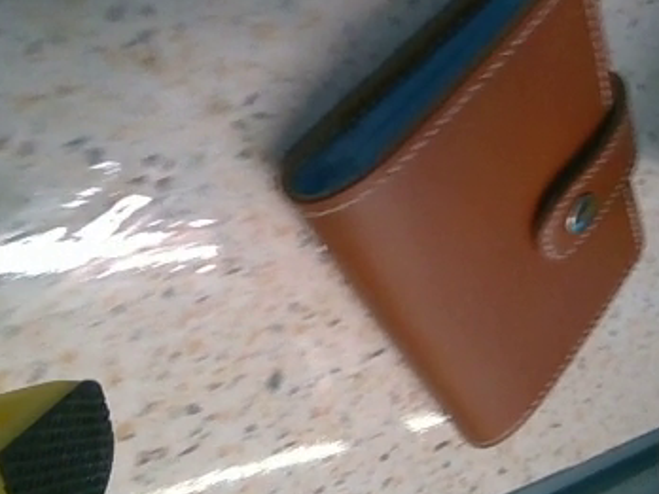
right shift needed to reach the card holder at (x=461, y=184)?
yes
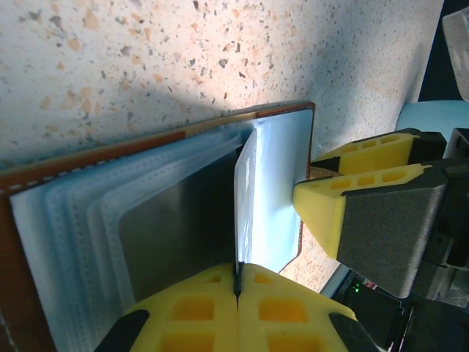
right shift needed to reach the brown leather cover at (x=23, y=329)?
no
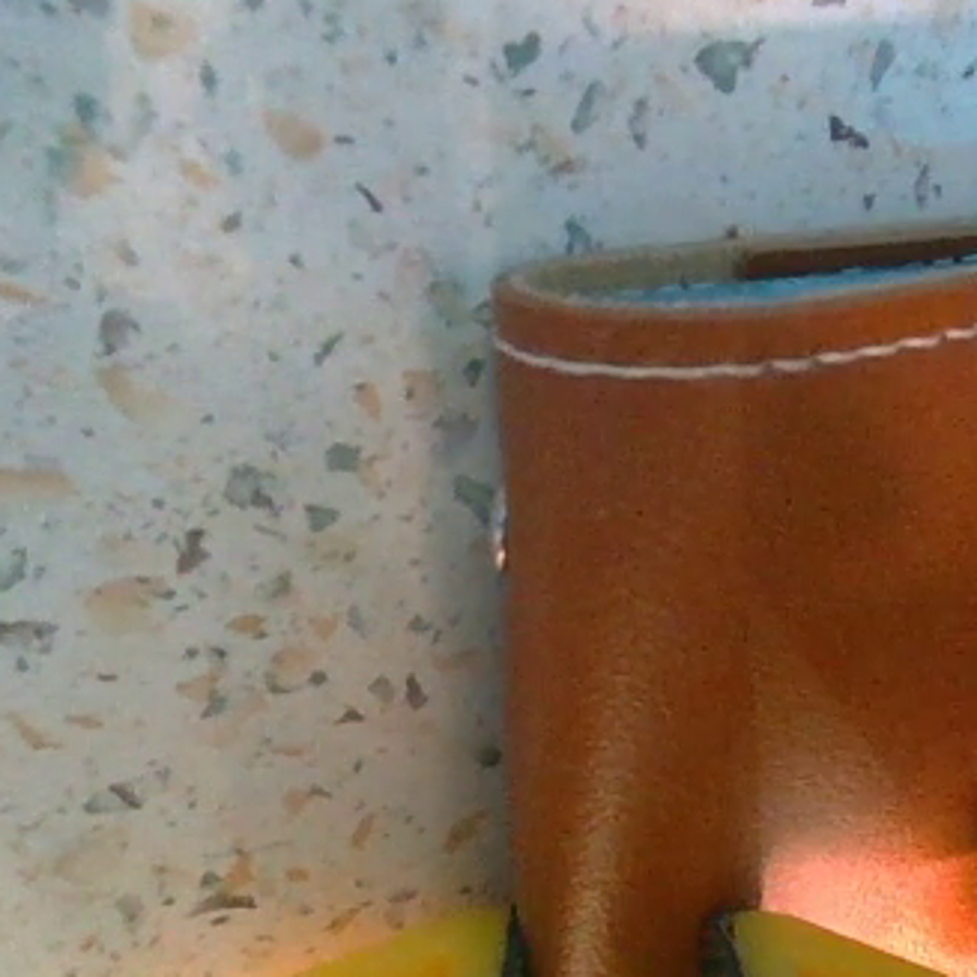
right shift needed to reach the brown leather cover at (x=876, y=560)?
yes
